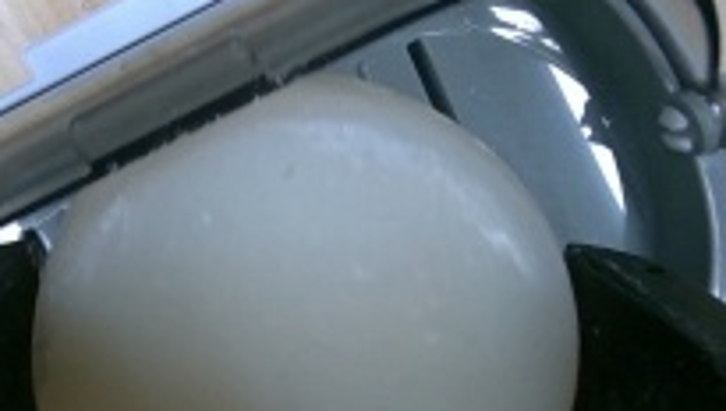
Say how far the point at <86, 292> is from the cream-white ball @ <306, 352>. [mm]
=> About 23 mm
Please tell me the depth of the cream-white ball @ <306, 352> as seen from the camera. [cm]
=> About 7.4 cm
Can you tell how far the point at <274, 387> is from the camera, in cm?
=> About 7.5 cm
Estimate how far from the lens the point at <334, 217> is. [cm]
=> About 7.5 cm
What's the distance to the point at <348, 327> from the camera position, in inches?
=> About 2.9 in
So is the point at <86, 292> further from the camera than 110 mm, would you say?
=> No
